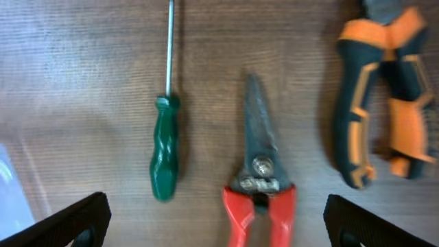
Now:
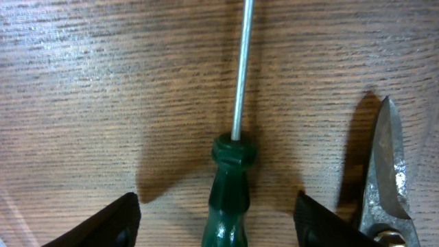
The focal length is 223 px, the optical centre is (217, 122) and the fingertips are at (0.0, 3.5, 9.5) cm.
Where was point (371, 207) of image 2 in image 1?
[250, 142]
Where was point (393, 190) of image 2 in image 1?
[262, 130]
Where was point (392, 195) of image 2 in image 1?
[262, 133]
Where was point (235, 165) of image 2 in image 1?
[166, 108]
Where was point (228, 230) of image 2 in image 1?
[162, 147]
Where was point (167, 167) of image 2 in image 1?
[131, 116]
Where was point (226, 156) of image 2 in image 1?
[161, 104]
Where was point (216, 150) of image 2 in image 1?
[157, 100]
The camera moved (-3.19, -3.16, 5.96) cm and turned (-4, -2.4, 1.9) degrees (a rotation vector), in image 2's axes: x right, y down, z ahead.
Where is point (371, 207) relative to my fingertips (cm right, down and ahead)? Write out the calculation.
In image 1: (250, 142)
Lens distortion: small
Without the rotation = (250, 142) rotated by (4, 2.4, -1.9) degrees = (260, 125)
Disparity in x = 260 - 371 = -111 px
Pixels from centre = 260 - 217 = 43 px
Depth = (focal length * move right - pixels from centre * move ahead) / disparity = (223 * (-3.19) - 43 * 5.96) / (-111) = (-711.37 - 256.28) / (-111) = -967.65 / (-111) = 8.7 cm
Right of the camera = (x - centre x) * depth / focal length = (371 - 217) * 8.7 / 223 = 6.0 cm
Down from the camera = (y - centre y) * depth / focal length = (207 - 122) * 8.7 / 223 = 3.3 cm
Offset = (right, down, depth) - fingertips = (6.0, 3.3, 8.7) - (0.0, 3.5, 9.5) = (6.0, -0.2, -0.8) cm
Would the fingertips close on that exact spot? no
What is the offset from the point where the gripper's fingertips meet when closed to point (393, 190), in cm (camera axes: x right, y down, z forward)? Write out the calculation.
In image 1: (262, 130)
Lens distortion: small
Without the rotation = (262, 130) rotated by (4, 2.4, -1.9) degrees = (272, 113)
Disparity in x = 272 - 393 = -121 px
Pixels from centre = 272 - 217 = 55 px
Depth = (focal length * move right - pixels from centre * move ahead) / disparity = (223 * (-3.19) - 55 * 5.96) / (-121) = (-711.37 - 327.8) / (-121) = -1039.17 / (-121) = 8.6 cm
Right of the camera = (x - centre x) * depth / focal length = (393 - 217) * 8.6 / 223 = 6.8 cm
Down from the camera = (y - centre y) * depth / focal length = (190 - 122) * 8.6 / 223 = 2.6 cm
Offset = (right, down, depth) - fingertips = (6.8, 2.6, 8.6) - (0.0, 3.5, 9.5) = (6.8, -0.9, -0.9) cm
Would the fingertips close on that exact spot? no
